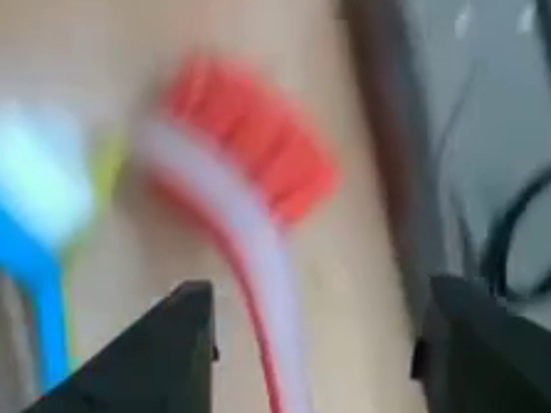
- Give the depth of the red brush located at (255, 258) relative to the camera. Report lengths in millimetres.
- 243 mm
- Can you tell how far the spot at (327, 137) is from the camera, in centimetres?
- 31.0 cm
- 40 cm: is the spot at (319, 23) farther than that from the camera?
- no
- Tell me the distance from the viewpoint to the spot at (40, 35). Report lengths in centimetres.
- 25.9 cm
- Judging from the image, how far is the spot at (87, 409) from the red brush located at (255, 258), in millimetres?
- 175 mm
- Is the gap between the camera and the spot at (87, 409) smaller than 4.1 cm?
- no
